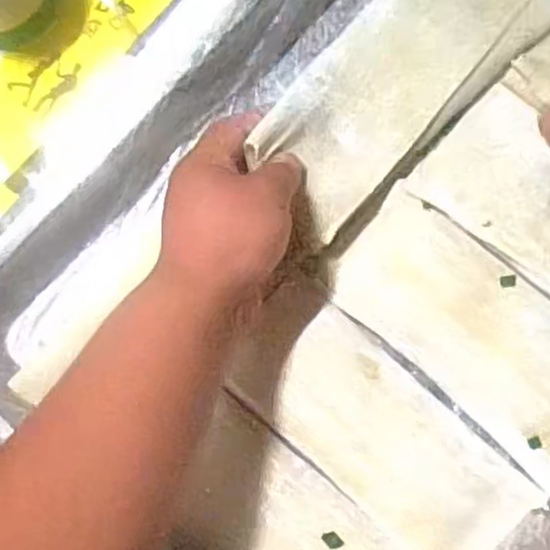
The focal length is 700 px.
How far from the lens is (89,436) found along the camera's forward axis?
12.37 inches

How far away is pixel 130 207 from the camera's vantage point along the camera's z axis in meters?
0.476

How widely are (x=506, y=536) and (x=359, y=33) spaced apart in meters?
0.343

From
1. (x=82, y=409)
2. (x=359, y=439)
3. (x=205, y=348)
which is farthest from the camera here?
(x=359, y=439)

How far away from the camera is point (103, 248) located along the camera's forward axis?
0.481m

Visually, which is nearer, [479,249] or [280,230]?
[280,230]

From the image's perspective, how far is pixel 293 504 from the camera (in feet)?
1.454

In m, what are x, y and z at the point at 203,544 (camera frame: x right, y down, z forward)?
(-0.047, 0.177, 0.443)

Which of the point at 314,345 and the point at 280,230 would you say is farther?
the point at 314,345

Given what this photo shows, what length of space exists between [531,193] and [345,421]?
0.186 metres

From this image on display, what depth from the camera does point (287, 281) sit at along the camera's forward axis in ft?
1.537

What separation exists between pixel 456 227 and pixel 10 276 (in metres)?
0.290

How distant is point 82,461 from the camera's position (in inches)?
12.16

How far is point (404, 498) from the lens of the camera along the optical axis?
1.431 ft

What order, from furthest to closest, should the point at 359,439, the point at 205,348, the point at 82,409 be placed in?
the point at 359,439 > the point at 205,348 > the point at 82,409

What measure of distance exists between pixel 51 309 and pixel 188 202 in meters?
0.151

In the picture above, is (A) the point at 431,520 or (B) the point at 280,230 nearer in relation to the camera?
(B) the point at 280,230

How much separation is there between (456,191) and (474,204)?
0.014 meters

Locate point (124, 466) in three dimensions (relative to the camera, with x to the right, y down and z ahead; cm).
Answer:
(-7.0, 9.0, 31.6)

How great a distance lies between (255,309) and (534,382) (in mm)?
181

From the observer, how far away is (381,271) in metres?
0.466

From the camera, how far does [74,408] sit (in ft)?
1.039

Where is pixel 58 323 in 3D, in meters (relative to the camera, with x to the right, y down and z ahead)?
(-0.151, 0.034, 0.475)
